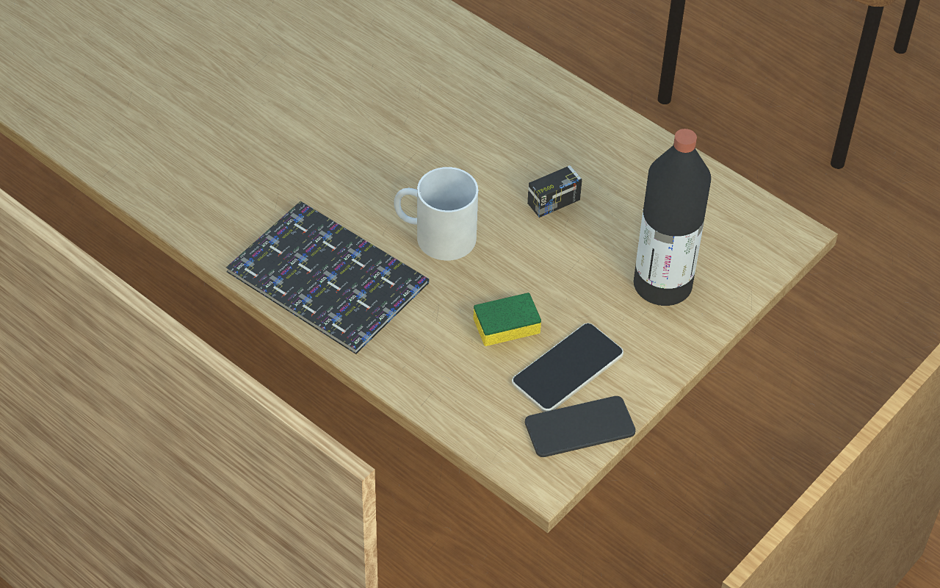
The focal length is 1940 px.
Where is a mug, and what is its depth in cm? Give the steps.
Pixel: (443, 212)
Opposite edges: (422, 176), (471, 251)
Size in pixels = √((471 - 422)² + (251 - 176)²) = 90 px
Physical size ≈ 13.3 cm
Distance = focal length × physical size / size in pixels = 1940 × 13.3 / 90 = 286.7 cm
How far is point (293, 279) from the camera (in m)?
2.853
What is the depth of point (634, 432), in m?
2.696
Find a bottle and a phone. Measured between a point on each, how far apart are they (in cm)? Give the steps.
Bottle: pixel (672, 223), depth ≈ 271.1 cm
Phone: pixel (579, 426), depth ≈ 269.9 cm
Difference across the image ≈ 31.2 cm
Depth difference = 271.1 - 269.9 = 1.2 cm
Straight-line distance = √(difference across the image² + depth difference²) = √(31.2² + 1.2²) = 31.2 cm
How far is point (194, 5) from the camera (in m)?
3.241
